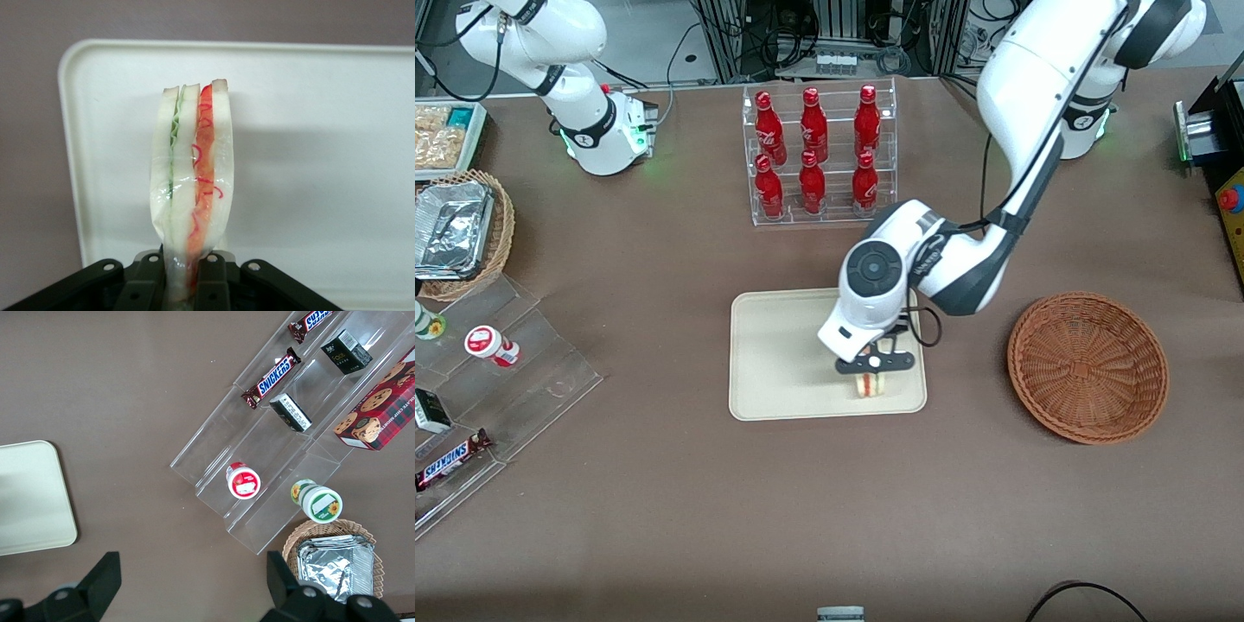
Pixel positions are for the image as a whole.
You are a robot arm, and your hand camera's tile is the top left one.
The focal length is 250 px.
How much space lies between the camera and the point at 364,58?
0.21 meters

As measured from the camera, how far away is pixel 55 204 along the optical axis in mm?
254

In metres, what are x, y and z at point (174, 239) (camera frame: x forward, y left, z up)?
(0.126, 0.017, -0.040)

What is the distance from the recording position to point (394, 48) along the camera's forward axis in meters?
0.21

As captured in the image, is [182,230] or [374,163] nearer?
[182,230]

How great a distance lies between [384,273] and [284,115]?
0.21 meters

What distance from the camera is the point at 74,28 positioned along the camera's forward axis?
0.695ft

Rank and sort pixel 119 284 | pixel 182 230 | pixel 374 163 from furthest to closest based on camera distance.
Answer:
1. pixel 374 163
2. pixel 182 230
3. pixel 119 284

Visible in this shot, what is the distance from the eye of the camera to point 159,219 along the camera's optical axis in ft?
0.43

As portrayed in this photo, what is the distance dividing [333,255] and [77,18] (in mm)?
333

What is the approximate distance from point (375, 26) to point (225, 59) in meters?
0.13

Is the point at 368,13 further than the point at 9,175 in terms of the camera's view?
No

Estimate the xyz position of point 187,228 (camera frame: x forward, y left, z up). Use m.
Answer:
(0.127, 0.011, -0.035)

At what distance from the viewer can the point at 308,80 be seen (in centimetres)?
22.0

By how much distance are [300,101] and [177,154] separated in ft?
0.45

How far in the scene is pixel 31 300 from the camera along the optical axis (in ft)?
0.30

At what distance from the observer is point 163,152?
0.14 meters
